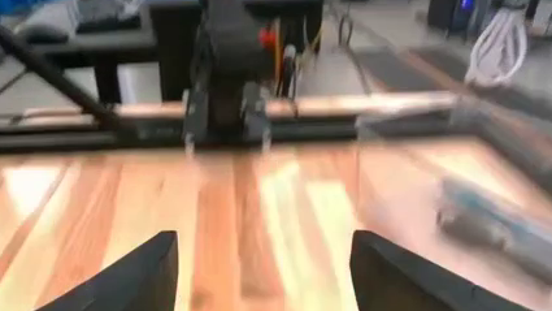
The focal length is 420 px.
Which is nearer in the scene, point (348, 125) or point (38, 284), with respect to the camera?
point (38, 284)

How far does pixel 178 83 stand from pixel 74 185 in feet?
1.694

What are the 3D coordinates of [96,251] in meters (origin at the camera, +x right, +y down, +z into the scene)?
(-0.178, 0.095, 0.391)

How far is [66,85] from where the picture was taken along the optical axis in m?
0.530

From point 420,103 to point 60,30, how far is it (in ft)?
2.446

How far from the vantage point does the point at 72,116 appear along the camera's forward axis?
0.639 metres

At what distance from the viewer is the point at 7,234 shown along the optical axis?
40.5cm

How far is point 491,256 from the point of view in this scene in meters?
0.413

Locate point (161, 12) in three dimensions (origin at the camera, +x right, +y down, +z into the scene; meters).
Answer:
(-0.249, -0.310, 0.893)

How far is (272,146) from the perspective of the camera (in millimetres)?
601

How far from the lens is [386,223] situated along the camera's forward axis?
1.487 ft

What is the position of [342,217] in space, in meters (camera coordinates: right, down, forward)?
(0.070, 0.068, 0.459)

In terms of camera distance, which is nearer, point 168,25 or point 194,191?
point 194,191

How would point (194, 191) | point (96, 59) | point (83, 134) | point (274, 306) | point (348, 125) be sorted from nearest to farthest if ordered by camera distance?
point (274, 306)
point (194, 191)
point (83, 134)
point (348, 125)
point (96, 59)

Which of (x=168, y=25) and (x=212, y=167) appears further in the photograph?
(x=168, y=25)

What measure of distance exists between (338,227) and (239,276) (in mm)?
125

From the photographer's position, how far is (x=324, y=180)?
525 millimetres

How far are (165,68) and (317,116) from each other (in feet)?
1.472

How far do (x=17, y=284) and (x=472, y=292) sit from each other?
0.392 meters

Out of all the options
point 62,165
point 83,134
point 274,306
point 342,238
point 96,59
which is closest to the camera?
point 274,306

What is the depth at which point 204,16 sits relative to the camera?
0.534 meters

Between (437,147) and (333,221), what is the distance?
23.9cm

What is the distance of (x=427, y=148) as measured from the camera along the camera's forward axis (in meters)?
0.604
